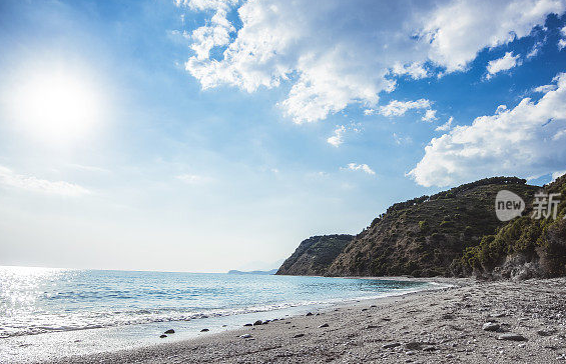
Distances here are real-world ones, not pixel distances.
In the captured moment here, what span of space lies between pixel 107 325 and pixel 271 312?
10804 mm

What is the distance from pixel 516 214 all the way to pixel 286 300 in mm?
44588

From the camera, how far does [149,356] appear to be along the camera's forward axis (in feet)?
35.5

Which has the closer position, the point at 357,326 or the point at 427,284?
the point at 357,326

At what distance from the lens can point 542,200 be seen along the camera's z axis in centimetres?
3846

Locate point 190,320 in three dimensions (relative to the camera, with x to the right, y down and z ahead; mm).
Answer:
(-5851, 9216, 20083)

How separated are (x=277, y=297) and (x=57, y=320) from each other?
23.4 meters

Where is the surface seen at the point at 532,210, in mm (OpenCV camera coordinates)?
(37460, 4402, 41306)

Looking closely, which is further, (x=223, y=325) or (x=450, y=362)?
(x=223, y=325)

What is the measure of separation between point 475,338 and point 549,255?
31.4 meters

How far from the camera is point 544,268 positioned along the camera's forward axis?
100ft

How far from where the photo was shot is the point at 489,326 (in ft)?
30.8

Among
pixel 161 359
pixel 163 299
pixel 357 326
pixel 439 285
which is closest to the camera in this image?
pixel 161 359

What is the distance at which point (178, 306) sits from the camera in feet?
89.7

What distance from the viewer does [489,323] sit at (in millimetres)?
9822

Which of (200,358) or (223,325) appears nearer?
(200,358)

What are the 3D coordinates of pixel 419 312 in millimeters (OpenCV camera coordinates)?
(7558, 7250, 15447)

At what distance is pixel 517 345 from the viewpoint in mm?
7295

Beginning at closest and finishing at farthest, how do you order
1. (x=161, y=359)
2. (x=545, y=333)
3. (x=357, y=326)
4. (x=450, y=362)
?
1. (x=450, y=362)
2. (x=545, y=333)
3. (x=161, y=359)
4. (x=357, y=326)

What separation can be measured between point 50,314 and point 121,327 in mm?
7528

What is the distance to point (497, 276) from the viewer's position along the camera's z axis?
4082 cm

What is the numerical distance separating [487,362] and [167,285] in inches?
2579

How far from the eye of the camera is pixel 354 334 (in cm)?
1156
